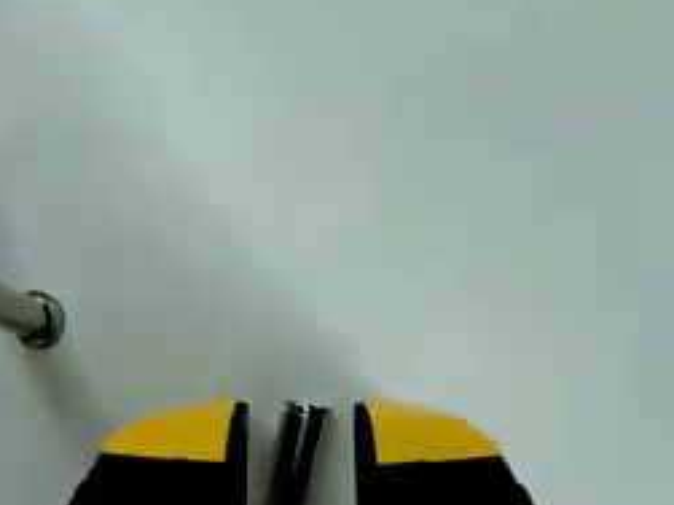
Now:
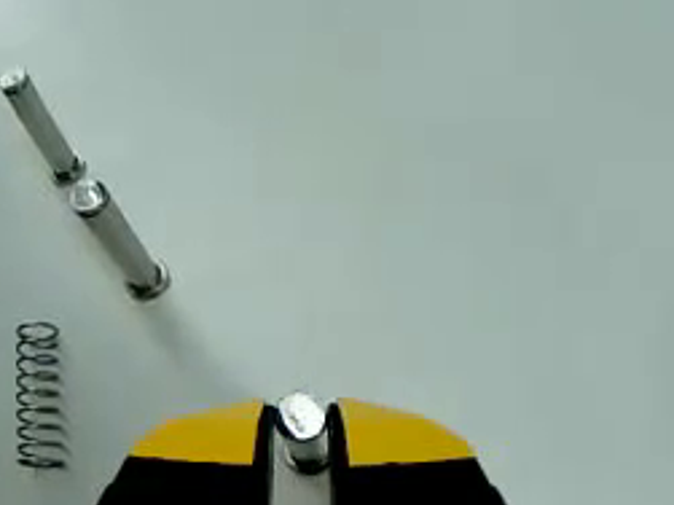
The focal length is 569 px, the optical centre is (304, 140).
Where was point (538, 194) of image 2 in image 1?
[576, 251]
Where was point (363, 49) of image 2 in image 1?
out of view
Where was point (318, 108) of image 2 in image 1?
[283, 83]
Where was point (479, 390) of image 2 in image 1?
out of view
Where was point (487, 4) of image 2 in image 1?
out of view
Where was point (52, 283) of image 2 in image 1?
out of view
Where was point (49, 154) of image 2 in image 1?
out of view
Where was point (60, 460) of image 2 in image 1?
out of view
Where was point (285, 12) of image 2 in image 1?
out of view
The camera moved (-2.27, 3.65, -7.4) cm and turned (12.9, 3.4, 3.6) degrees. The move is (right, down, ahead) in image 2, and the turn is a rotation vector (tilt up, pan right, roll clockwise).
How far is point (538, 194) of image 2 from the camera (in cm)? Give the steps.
Match in image 1: (576, 251)
Lens distortion: too large to triangulate
Estimated depth ≈ 21.1 cm
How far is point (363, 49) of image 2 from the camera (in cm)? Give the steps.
Match in image 1: out of view, so can't triangulate
Estimated depth ≈ 26.9 cm
